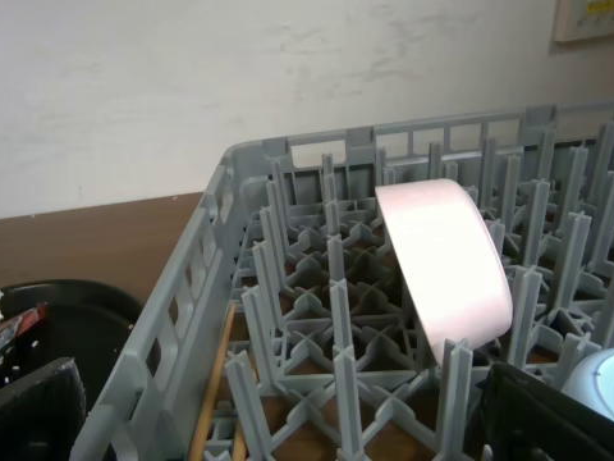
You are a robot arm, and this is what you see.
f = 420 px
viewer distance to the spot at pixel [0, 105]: 56.3 cm
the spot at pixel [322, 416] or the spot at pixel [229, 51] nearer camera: The spot at pixel [322, 416]
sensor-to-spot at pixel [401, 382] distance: 27.7 cm
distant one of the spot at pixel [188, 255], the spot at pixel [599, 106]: The spot at pixel [599, 106]
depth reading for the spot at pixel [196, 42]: 54.2 cm
